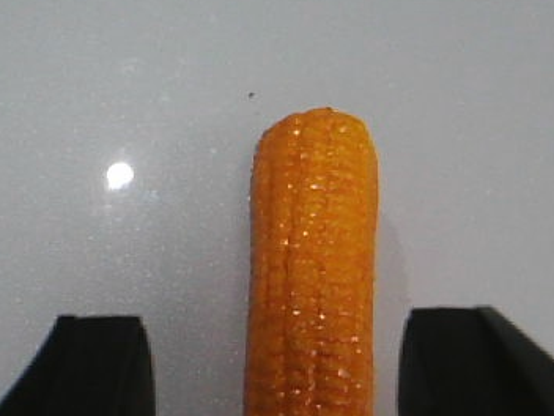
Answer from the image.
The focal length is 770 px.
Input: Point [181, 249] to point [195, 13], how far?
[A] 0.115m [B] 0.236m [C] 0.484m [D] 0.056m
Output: A
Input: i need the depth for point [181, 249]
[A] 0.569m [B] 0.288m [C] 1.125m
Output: B
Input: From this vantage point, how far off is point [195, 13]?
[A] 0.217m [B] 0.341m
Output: B
